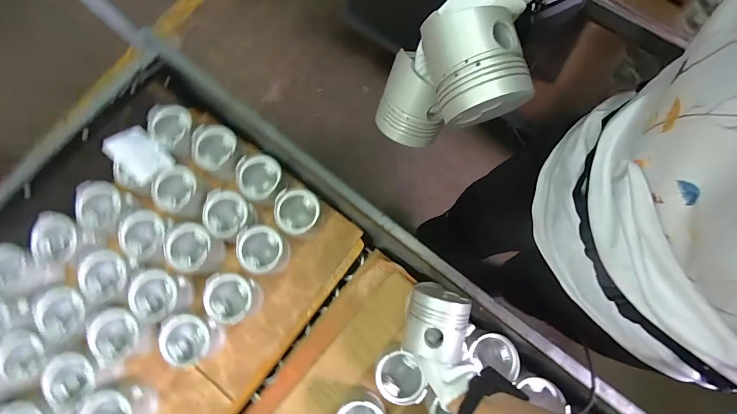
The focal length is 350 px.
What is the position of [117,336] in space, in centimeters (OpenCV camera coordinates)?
(-45.0, 23.3, 62.9)

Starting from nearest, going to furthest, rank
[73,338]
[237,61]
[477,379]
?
[477,379]
[73,338]
[237,61]

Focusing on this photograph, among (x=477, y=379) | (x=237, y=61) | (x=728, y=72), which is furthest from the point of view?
(x=237, y=61)

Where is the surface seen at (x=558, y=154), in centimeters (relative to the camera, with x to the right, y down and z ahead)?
(24.2, -6.7, 44.5)

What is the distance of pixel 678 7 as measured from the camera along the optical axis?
3.480ft

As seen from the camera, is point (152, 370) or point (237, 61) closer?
point (152, 370)

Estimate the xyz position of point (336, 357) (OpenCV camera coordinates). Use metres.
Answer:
(-0.061, 0.284, 0.661)

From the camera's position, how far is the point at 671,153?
234 millimetres

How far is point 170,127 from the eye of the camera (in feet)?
2.32

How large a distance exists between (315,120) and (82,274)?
2.920 ft

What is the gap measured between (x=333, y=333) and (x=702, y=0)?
1.40 meters

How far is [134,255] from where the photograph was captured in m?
0.66

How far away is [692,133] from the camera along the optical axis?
217mm

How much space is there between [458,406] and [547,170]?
1.068 ft

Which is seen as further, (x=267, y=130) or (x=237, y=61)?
(x=237, y=61)

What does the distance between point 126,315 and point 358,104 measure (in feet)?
3.38

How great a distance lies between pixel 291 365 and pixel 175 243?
315 mm

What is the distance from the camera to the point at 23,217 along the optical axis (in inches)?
26.83

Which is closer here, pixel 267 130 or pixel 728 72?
pixel 728 72

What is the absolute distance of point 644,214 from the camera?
29.2cm

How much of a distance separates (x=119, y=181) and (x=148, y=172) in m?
0.06

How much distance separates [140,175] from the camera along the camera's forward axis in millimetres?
671

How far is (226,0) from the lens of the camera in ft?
4.38
